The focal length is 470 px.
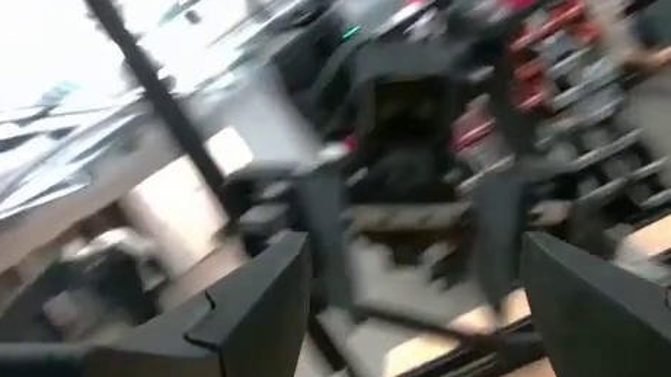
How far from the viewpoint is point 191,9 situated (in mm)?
4015

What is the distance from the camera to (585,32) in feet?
6.334

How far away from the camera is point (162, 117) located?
0.590 meters

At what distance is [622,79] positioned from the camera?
1.945 meters

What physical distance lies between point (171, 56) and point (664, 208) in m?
3.818

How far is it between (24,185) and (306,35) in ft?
15.536

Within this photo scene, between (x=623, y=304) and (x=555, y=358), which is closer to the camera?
(x=623, y=304)

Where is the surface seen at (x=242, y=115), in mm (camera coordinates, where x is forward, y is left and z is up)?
(4772, 925, 735)

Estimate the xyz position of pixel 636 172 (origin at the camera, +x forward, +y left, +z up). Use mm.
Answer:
(1964, -1332, 69)

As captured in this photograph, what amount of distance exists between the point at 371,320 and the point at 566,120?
5.827ft

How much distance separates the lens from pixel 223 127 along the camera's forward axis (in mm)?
4797

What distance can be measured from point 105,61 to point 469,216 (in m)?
4.270

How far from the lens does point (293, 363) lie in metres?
0.092

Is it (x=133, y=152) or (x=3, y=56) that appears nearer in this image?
(x=3, y=56)

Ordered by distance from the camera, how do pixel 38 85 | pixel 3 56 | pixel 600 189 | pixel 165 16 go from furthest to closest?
1. pixel 165 16
2. pixel 38 85
3. pixel 3 56
4. pixel 600 189

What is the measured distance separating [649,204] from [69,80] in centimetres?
406.2

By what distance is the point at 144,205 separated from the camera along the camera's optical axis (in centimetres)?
479.2

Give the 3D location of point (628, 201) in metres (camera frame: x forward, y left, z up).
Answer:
(1.982, -1.300, -0.060)

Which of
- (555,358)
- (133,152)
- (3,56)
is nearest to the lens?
(555,358)

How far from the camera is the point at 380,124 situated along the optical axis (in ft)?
0.798

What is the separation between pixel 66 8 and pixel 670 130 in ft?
13.433

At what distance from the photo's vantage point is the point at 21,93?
3.566 metres

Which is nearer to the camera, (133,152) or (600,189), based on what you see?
(600,189)
